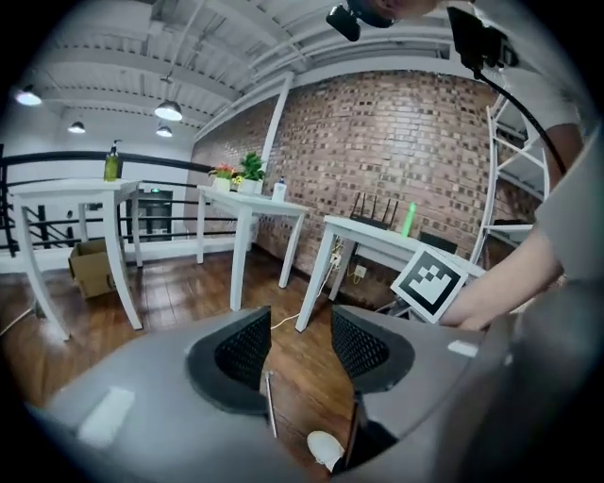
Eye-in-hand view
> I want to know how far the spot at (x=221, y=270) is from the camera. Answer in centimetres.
123.8 centimetres.
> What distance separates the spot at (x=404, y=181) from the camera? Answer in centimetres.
88.1 centimetres.
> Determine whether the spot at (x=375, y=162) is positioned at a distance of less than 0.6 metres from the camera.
No.
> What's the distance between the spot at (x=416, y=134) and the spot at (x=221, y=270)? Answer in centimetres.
203.4 centimetres.
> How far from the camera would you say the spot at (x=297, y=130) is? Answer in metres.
1.397 metres.
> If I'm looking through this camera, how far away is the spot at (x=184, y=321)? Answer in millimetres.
629 millimetres.
